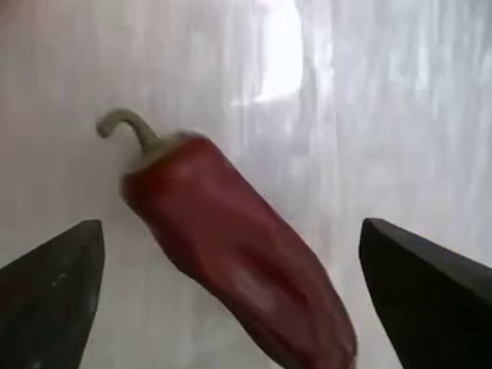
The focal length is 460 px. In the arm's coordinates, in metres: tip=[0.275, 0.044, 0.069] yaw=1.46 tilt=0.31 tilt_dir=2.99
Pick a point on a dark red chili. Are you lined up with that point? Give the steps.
Dark red chili: pixel (234, 252)
Going straight down, the gripper lands at: (220, 212)
Gap right in the image: about 0.005 m
Gap up in the image: about -0.014 m
Image right, in the arm's axes = (cos(yaw), sin(yaw)) = (cos(1.46), sin(1.46)) = (0.111, 0.994)
Image up, in the arm's axes = (-sin(yaw), cos(yaw)) = (-0.994, 0.111)
Move = gap right * image right + gap up * image up = 0.005 * (0.111, 0.994) + (-0.014) * (-0.994, 0.111) = (0.014, 0.003) m
New position = tip + move = (0.275, 0.044) + (0.014, 0.003) = (0.289, 0.047) m
Distance to move = sqrt(0.014^2 + 0.003^2) = 0.014 m
Lined up (within 0.02 m)? 0.014 < 0.02, so yes
